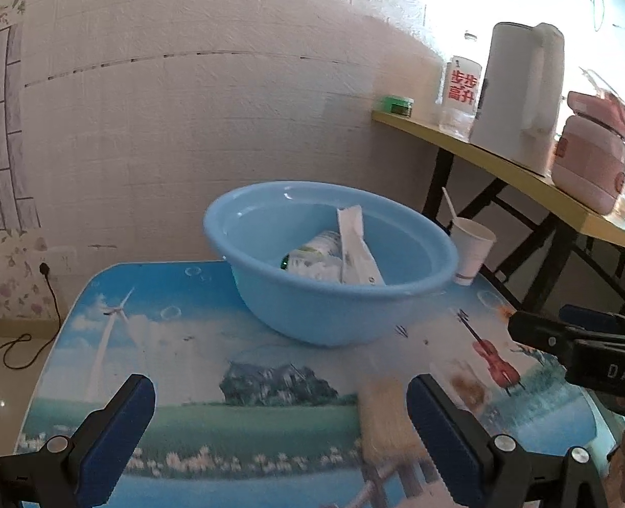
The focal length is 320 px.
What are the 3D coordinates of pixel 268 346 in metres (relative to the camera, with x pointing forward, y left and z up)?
(0.276, 0.040, -0.084)

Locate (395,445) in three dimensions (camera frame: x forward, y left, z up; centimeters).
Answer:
(19.0, -6.3, -13.4)

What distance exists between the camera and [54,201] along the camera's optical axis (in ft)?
1.993

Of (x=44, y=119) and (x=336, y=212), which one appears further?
(x=44, y=119)

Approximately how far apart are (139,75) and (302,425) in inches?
28.34

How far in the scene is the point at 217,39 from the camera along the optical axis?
0.543 m

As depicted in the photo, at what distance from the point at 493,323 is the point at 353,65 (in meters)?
0.613

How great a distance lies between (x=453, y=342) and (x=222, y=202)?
11.62 inches

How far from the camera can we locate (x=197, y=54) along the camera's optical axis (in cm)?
55.1

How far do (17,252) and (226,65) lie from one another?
0.795m

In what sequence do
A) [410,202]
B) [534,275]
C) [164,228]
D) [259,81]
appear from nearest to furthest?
[534,275] → [259,81] → [164,228] → [410,202]

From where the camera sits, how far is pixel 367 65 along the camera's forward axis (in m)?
0.645

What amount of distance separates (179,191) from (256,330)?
536 mm

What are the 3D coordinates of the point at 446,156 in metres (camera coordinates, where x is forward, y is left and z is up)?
(0.689, -0.325, 0.239)

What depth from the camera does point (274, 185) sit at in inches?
15.48

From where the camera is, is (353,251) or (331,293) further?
(353,251)

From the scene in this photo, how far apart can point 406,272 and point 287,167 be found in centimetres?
47.3

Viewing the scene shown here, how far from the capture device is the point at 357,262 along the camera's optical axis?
33.7cm

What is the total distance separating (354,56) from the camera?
629 mm

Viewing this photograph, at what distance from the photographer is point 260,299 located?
0.860 ft

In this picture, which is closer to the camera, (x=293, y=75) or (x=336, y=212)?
(x=336, y=212)

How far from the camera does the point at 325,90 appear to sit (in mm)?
660

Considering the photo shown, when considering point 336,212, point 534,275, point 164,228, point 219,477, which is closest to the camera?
point 219,477
